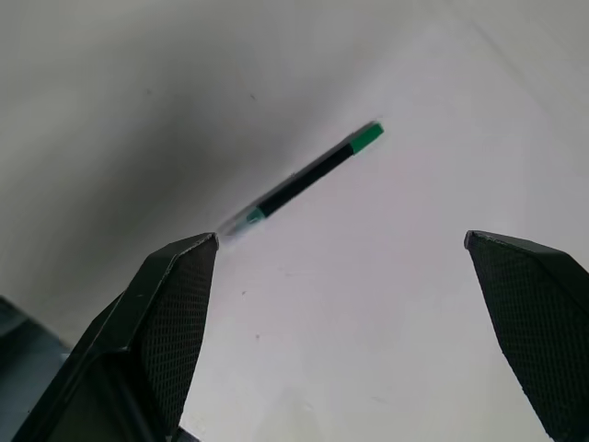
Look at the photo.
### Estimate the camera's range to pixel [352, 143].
About 279 millimetres.

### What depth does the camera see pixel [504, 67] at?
About 359 millimetres.

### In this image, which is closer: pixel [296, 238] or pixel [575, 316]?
Pixel [575, 316].

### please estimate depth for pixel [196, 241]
About 90 millimetres.

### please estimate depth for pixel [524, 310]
About 78 millimetres.

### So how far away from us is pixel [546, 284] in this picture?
About 70 millimetres.

